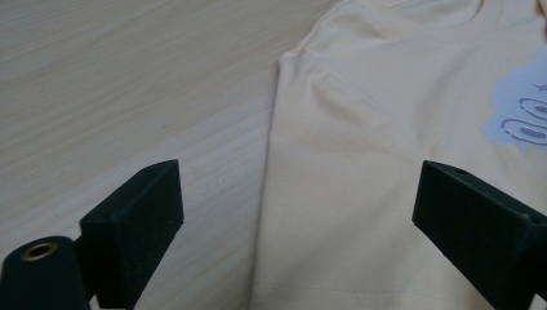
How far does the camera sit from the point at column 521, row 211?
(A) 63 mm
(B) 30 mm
A
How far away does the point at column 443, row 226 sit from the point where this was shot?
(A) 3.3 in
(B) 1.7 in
A
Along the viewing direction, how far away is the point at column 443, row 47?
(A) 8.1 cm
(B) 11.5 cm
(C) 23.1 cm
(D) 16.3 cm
C
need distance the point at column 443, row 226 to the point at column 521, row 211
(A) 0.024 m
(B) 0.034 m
A
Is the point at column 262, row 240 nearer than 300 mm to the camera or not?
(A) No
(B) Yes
B
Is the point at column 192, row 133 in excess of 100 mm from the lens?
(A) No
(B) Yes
B
